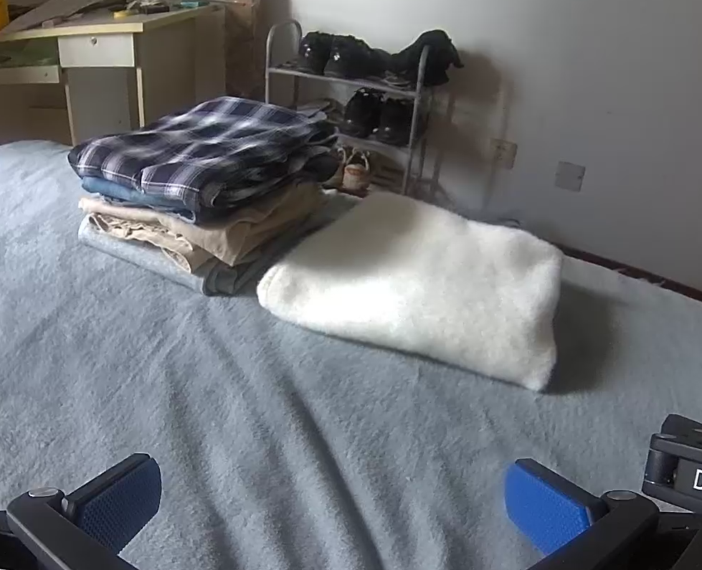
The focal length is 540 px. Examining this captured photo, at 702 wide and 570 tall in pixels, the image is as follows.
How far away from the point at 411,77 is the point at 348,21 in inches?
13.20

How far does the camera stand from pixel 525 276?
57.3cm

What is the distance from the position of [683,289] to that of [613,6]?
0.997 m

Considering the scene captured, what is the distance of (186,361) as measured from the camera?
1.589ft

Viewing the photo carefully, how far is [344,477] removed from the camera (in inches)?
15.98

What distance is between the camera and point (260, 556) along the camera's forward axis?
0.341 m

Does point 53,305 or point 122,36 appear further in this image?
point 122,36

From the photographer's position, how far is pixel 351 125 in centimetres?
150.8

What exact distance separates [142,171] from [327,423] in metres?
0.322

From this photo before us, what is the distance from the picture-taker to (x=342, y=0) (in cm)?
151.2

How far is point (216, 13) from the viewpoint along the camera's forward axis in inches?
59.46

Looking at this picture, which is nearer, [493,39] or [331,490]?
[331,490]

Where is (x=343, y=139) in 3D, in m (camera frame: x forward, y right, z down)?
(1.572, -0.020, -0.440)

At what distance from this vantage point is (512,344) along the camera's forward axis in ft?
1.614

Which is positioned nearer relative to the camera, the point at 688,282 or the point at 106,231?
the point at 106,231

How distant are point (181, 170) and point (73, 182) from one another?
40.0cm

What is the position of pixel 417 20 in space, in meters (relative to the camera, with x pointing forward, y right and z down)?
(1.490, 0.207, -0.816)

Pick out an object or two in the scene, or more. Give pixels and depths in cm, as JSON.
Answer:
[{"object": "folded white fleecy garment", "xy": [424, 287], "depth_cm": 52.3}, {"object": "pale counter", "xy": [95, 58], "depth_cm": 128.5}]
